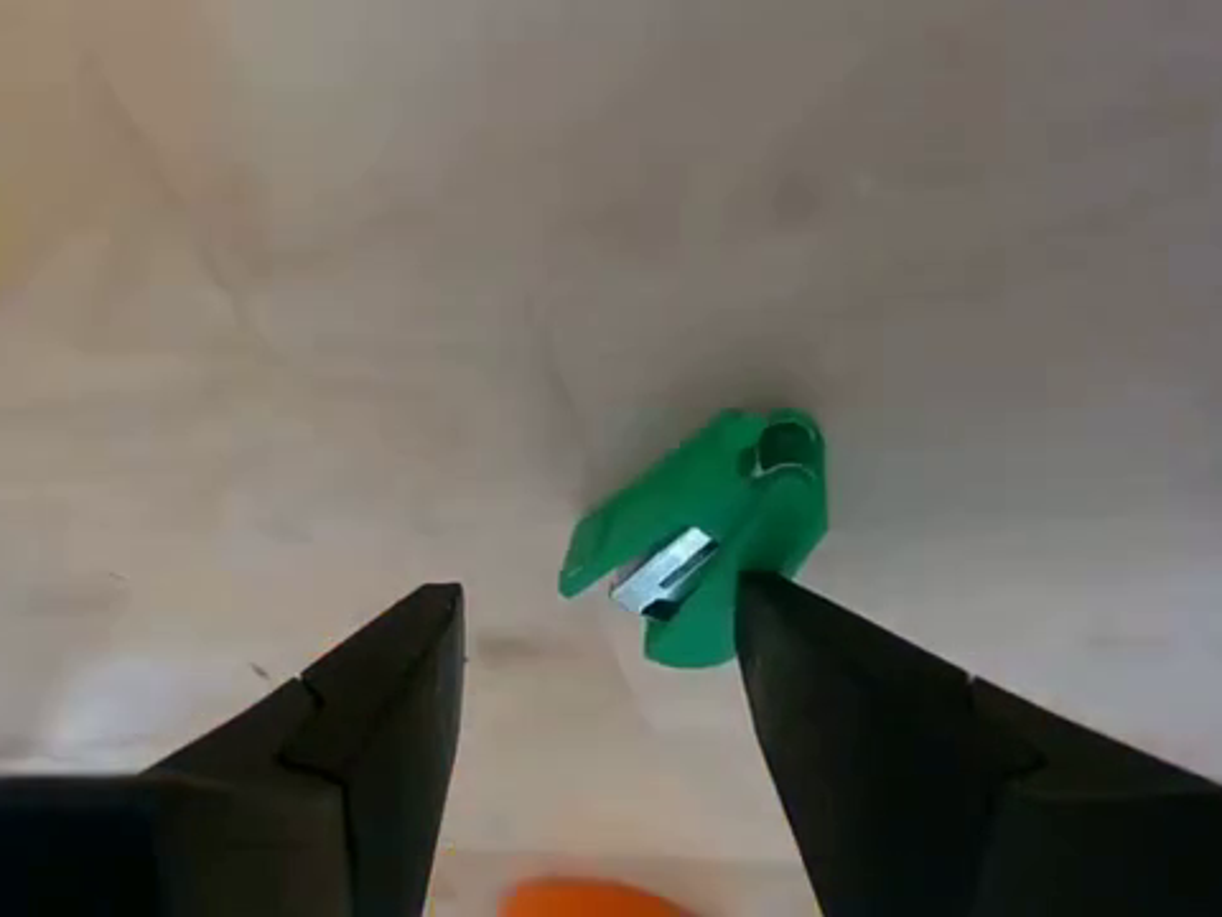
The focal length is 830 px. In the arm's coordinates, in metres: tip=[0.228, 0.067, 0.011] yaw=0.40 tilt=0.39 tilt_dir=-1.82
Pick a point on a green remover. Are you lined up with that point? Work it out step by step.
Green remover: at (706, 538)
Spot straight below the gripper: (610, 558)
Gap right in the image: about 0.013 m
Gap up in the image: about 0.007 m
Image right, in the arm's axes = (cos(yaw), sin(yaw)) = (cos(0.40), sin(0.40)) = (0.921, 0.389)
Image up, in the arm's axes = (-sin(yaw), cos(yaw)) = (-0.389, 0.921)
Move = gap right * image right + gap up * image up = 0.013 * (0.921, 0.389) + 0.007 * (-0.389, 0.921) = (0.009, 0.012) m
New position = tip + move = (0.228, 0.067) + (0.009, 0.012) = (0.237, 0.079) m
Length of the move = sqrt(0.009^2 + 0.012^2) = 0.015 m
Lined up (within 0.02 m)? 0.015 < 0.02, so yes
